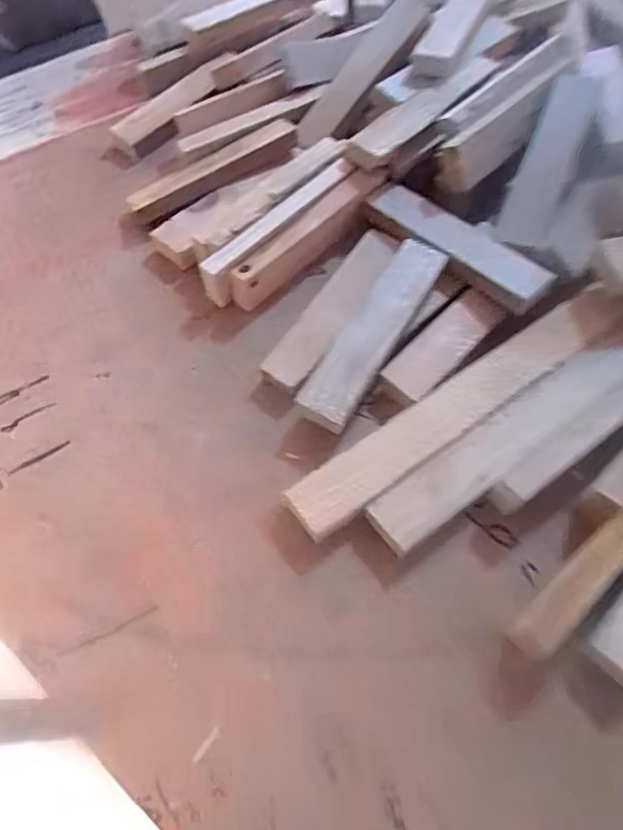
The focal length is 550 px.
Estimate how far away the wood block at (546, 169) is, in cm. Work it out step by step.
Endpoints: (586, 73), (515, 246)
Actual size: about 14.7 cm
Apparent size = sqrt((586 - 515)^2 + (246 - 73)^2) = 187 px
Depth = focal length * actual size / apparent size = 550 * 14.7 / 187 = 43.2 cm
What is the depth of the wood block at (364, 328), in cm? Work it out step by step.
Endpoints: (428, 245), (314, 422)
Actual size: about 14.9 cm
Apparent size = sqrt((428 - 314)^2 + (422 - 245)^2) = 211 px
Depth = focal length * actual size / apparent size = 550 * 14.9 / 211 = 38.8 cm
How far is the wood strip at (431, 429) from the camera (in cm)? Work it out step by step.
Endpoints: (300, 524), (616, 298)
Actual size: about 26.6 cm
Apparent size = sqrt((616 - 300)^2 + (524 - 298)^2) = 388 px
Depth = focal length * actual size / apparent size = 550 * 26.6 / 388 = 37.7 cm
